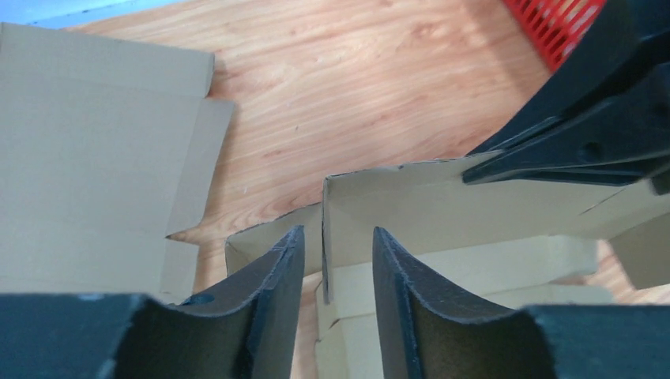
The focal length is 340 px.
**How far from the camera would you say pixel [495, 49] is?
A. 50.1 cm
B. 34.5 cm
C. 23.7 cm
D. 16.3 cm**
A.

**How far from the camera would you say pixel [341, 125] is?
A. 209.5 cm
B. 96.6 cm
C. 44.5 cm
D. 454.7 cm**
C.

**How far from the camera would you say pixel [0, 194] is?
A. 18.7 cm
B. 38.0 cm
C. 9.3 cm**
B.

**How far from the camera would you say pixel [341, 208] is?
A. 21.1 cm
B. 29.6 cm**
A.

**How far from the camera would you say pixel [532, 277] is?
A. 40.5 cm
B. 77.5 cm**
A.

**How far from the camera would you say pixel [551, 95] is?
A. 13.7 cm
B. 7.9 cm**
A.

